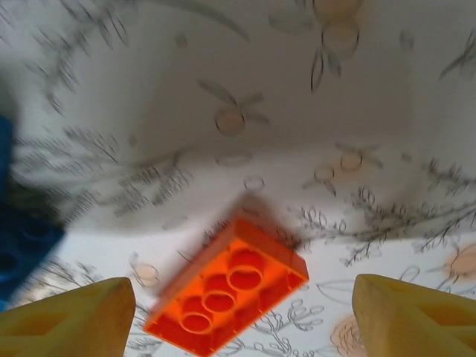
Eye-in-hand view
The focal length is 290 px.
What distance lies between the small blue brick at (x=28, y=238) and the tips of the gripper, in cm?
Approximately 7.8cm.
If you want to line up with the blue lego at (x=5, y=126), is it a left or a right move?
It's left for the blue lego at (x=5, y=126).
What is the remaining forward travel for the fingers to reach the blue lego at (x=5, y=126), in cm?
Roughly 1.9cm ahead of the tips.
